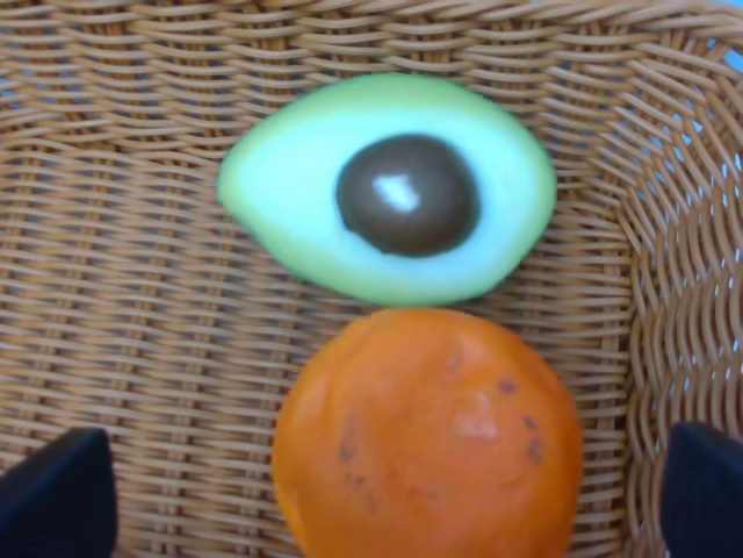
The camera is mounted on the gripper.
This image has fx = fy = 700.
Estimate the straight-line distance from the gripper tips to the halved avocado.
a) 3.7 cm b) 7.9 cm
b) 7.9 cm
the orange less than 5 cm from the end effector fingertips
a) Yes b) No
a) Yes
